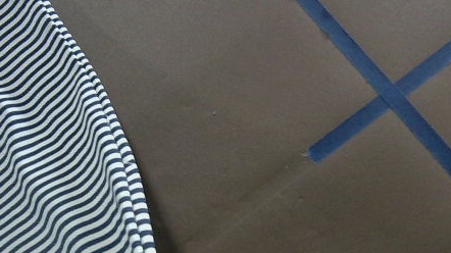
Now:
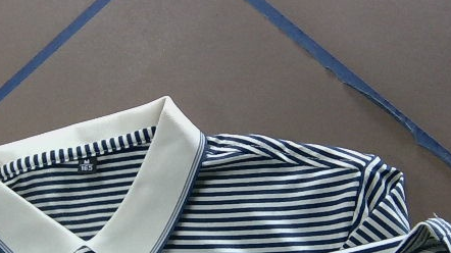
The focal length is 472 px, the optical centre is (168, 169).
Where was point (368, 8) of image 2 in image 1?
out of view
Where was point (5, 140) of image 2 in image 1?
out of view
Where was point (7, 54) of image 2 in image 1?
out of view
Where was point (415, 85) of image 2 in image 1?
out of view
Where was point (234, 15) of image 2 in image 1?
out of view
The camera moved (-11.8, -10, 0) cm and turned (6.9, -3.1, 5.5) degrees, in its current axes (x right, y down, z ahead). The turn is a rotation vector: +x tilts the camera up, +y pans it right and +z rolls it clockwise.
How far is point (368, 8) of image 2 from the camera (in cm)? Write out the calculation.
Same point in image 1: out of view, so can't triangulate
Depth by eye: about 34.7 cm
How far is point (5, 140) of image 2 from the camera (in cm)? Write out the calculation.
Same point in image 1: out of view, so can't triangulate
Depth by eye: about 38.2 cm
